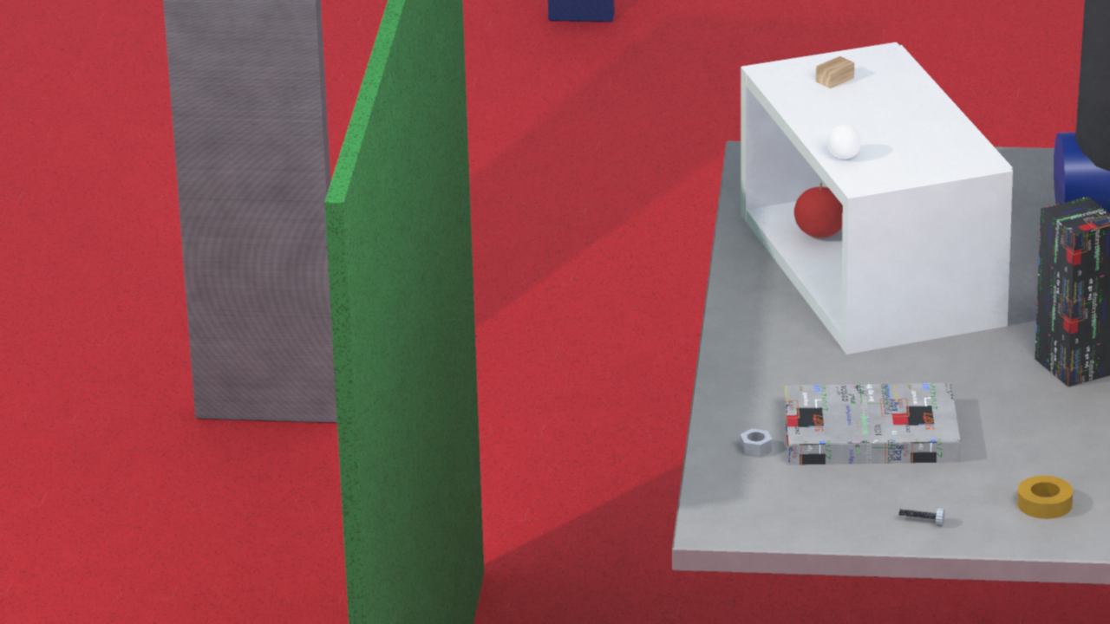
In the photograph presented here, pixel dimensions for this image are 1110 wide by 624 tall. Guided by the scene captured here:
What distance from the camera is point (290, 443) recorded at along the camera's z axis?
6.00m

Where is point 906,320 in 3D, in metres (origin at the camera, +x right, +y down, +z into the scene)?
(0.413, 0.010, 4.818)

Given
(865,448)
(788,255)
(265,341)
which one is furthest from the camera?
(265,341)

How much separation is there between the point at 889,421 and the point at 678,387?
4.917 feet

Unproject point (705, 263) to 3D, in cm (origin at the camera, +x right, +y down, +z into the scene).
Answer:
(23.6, -7.7, 645.1)

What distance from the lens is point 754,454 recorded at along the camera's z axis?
4615mm

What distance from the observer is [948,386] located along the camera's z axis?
4692mm

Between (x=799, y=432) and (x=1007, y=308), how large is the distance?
38.3 cm

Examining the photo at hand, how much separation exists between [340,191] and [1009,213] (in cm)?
90.3

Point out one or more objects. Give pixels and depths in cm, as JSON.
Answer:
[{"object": "box", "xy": [1074, 291], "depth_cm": 467.6}, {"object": "book", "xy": [871, 424], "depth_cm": 462.2}]

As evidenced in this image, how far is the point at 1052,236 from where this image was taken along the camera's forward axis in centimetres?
468.6

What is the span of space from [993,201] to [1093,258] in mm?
165

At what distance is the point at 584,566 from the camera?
568.8 cm

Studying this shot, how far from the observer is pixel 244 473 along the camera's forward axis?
233.31 inches

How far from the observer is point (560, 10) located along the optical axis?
7.23m

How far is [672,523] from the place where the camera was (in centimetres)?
578.0

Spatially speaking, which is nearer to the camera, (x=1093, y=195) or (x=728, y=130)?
(x=1093, y=195)

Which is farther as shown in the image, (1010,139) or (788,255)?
(1010,139)
